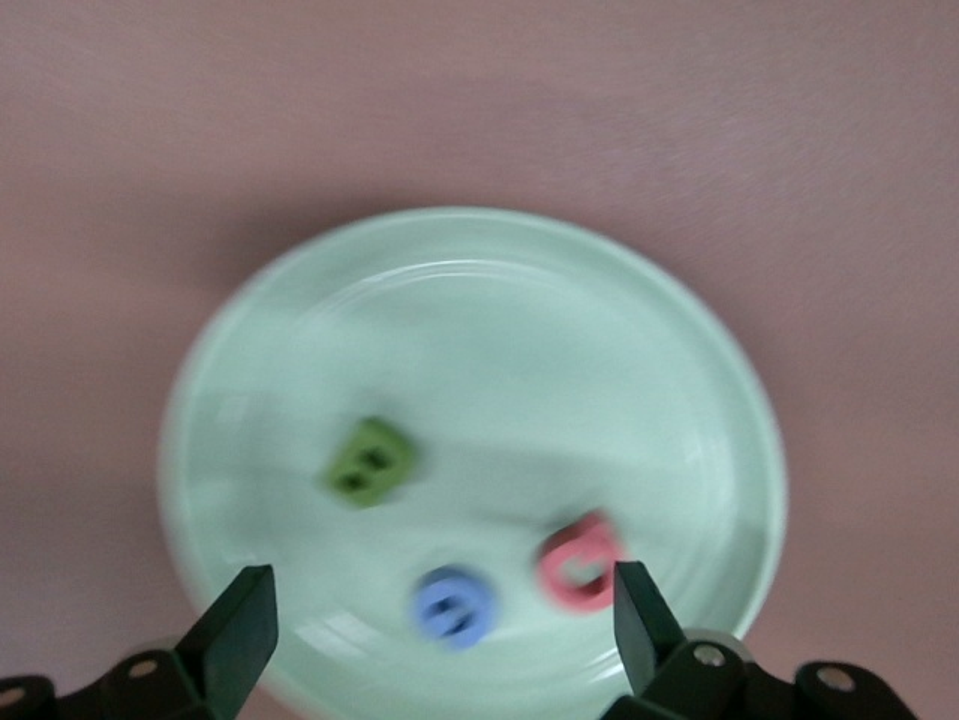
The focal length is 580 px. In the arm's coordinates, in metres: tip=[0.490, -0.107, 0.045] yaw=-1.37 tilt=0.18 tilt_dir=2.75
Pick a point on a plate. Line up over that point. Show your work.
Plate: at (558, 381)
Going straight down, the gripper lands at: (464, 494)
Offset right in the picture: about 0.033 m
Offset up in the picture: about 0.043 m
Picture right, in the arm's axes = (cos(yaw), sin(yaw)) = (cos(-1.37), sin(-1.37)) = (0.199, -0.980)
Picture up, in the arm's axes = (-sin(yaw), cos(yaw)) = (0.980, 0.199)
Move = offset right * picture right + offset up * picture up = 0.033 * (0.199, -0.980) + 0.043 * (0.980, 0.199) = (0.049, -0.024) m
Target = tip + move = (0.490, -0.107) + (0.049, -0.024) = (0.539, -0.131) m
Distance to move = sqrt(0.049^2 + (-0.024)^2) = 0.055 m
Lined up already (within 0.02 m)? 0.055 >= 0.02, so no
